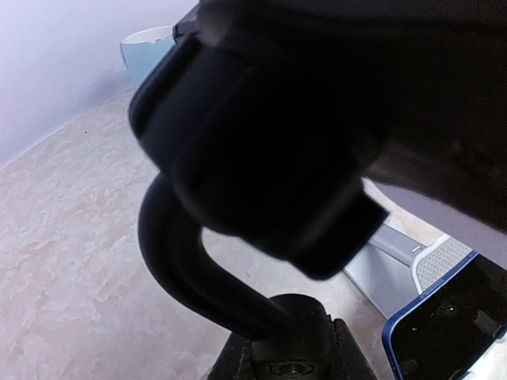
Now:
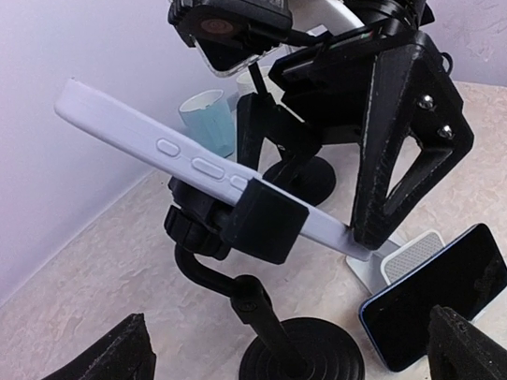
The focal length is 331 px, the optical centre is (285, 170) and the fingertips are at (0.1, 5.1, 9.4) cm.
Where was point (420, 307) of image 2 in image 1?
[455, 324]
